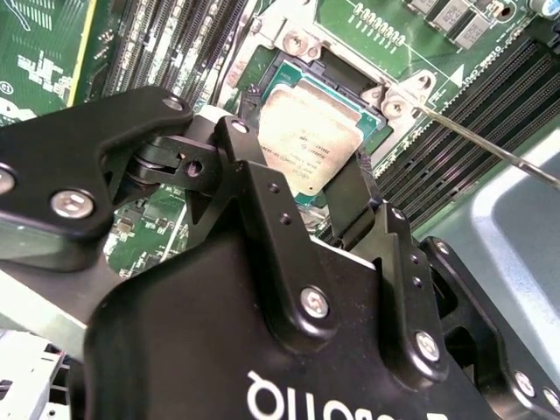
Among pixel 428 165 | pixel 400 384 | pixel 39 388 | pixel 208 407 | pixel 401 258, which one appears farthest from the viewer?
pixel 39 388

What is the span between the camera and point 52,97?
0.138m

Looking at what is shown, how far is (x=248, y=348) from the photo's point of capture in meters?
0.061

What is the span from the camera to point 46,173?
0.211ft

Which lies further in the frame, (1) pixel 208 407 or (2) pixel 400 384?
(2) pixel 400 384

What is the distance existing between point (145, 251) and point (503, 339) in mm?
174

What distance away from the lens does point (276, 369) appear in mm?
60

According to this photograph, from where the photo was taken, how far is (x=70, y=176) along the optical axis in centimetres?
6.7

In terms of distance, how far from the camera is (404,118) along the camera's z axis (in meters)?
0.141

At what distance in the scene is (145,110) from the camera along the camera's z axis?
0.314ft

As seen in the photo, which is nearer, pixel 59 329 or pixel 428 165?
pixel 59 329

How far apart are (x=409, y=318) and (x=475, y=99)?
0.102 meters

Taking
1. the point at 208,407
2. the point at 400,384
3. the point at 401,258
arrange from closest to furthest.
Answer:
the point at 208,407, the point at 400,384, the point at 401,258

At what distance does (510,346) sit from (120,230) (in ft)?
0.584

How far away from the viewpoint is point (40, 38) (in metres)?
0.123

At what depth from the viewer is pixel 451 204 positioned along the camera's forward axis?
6.76 inches

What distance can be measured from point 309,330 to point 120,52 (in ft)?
0.381

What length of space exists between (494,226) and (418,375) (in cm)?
11.6

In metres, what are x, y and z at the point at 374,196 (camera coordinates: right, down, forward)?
(0.037, -0.005, 0.134)

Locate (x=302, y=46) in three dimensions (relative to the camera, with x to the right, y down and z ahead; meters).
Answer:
(0.008, -0.056, 0.120)

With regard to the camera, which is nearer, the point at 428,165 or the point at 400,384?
the point at 400,384

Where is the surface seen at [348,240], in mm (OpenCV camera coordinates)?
(28, 12, 136)

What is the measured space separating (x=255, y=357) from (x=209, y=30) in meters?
0.108
